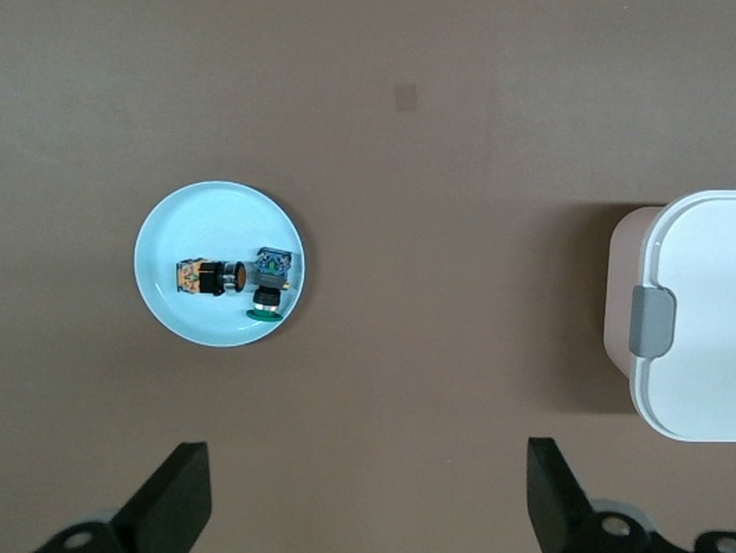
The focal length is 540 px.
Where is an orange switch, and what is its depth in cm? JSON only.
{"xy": [203, 278], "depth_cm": 57.6}
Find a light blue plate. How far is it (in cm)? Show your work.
Location: (179, 220)
Opposite edges: (134, 263), (304, 263)
Apparent size = 304 - 134 = 170 px
Real size ≈ 18.5 cm
Distance = focal length · real size / apparent size = 540 · 18.5 / 170 = 58.8 cm
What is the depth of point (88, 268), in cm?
60.1
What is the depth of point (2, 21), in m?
0.564
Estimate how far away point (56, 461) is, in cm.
62.7
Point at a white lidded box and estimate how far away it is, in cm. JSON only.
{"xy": [735, 254], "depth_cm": 47.6}
